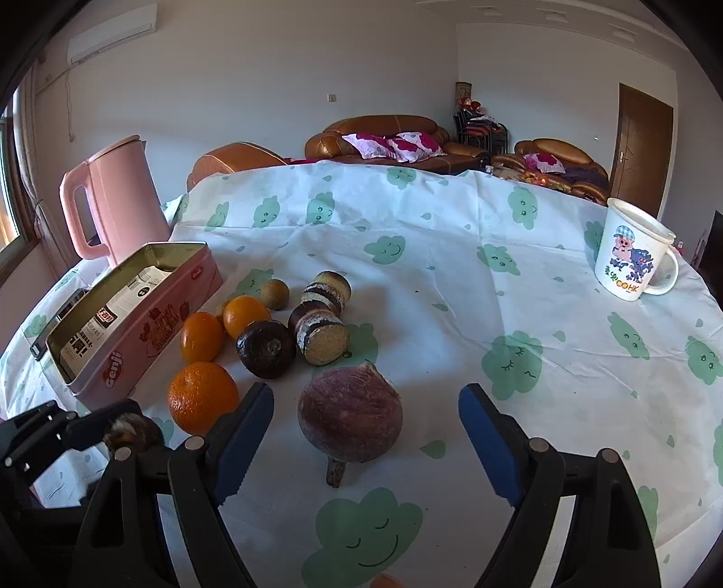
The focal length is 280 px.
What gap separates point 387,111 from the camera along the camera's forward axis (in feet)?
8.918

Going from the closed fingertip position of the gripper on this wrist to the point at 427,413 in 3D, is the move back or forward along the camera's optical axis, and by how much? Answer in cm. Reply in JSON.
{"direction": "forward", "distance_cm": 2.2}

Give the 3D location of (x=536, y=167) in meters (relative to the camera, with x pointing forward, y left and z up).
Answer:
(2.455, -1.989, 1.678)

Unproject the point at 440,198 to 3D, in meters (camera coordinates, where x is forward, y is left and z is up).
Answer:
(0.335, -0.100, 0.149)

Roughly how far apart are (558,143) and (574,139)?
323 mm

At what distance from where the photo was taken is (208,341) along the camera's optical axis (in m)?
0.177

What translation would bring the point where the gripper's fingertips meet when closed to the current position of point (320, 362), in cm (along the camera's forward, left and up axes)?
(5.0, 3.1, 0.3)

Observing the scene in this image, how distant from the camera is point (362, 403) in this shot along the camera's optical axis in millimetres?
112

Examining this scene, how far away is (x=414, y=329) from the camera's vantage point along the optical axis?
7.99 inches

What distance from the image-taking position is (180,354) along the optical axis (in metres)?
0.193

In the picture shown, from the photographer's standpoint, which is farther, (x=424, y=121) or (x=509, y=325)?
(x=424, y=121)

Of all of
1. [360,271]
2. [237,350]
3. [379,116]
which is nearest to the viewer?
[237,350]

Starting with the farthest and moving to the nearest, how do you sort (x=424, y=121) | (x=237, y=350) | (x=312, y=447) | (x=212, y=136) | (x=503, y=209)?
(x=424, y=121), (x=212, y=136), (x=503, y=209), (x=237, y=350), (x=312, y=447)

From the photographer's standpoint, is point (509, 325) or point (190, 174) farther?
point (190, 174)

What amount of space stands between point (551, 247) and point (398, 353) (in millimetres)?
272

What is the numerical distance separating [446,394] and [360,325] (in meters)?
0.083

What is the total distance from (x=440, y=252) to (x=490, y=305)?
0.308 feet

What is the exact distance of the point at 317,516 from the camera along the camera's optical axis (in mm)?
109

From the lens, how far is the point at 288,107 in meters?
2.039

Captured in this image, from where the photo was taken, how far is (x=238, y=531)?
98 millimetres

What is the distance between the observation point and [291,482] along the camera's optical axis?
0.123 m

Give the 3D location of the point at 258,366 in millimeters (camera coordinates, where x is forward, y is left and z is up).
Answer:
(166, 68, -35)

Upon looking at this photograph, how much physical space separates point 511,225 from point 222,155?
141.4 cm

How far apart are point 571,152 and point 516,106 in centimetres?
109.4

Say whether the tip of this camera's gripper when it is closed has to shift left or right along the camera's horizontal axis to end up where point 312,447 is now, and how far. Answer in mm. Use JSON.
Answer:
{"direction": "left", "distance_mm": 30}

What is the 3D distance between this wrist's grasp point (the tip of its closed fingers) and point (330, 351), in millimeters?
55

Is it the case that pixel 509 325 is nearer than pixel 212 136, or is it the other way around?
pixel 509 325
